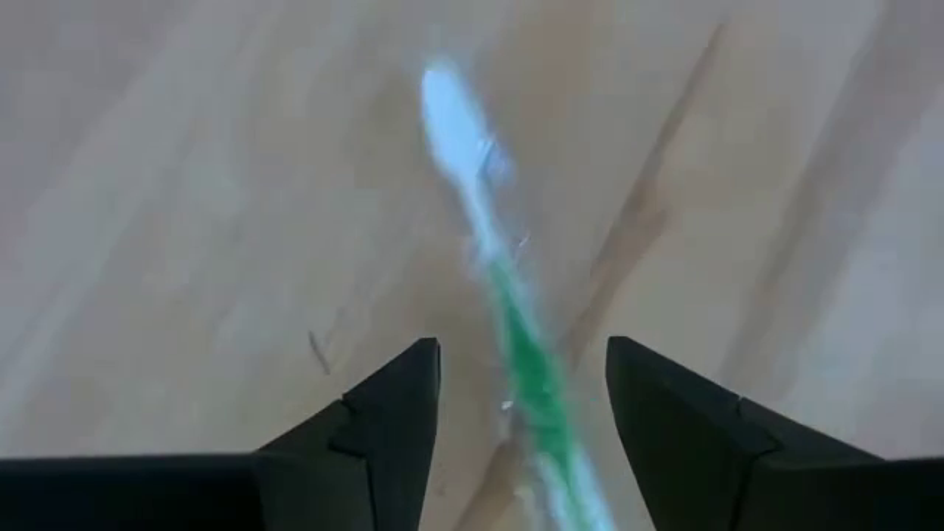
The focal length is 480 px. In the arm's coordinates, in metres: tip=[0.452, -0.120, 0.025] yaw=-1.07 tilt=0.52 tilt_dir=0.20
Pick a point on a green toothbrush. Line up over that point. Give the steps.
Green toothbrush: pixel (515, 347)
Going straight down, the gripper lands at: (496, 351)
Gap right in the image ≈ 0.005 m
Gap up in the image ≈ 0.001 m
Image right, in the arm's axes = (cos(yaw), sin(yaw)) = (cos(-1.07), sin(-1.07)) = (0.480, -0.877)
Image up, in the arm's axes = (-sin(yaw), cos(yaw)) = (0.877, 0.480)
Move = gap right × image right + gap up × image up = 0.005 × (0.480, -0.877) + 0.001 × (0.877, 0.480) = (0.003, -0.004) m
Target = tip + move = (0.452, -0.120) + (0.003, -0.004) = (0.455, -0.124) m
Length of the move = √(0.003² + (-0.004)²) = 0.005 m
Lined up to begin with (within 0.02 m)? 0.005 < 0.02, so yes
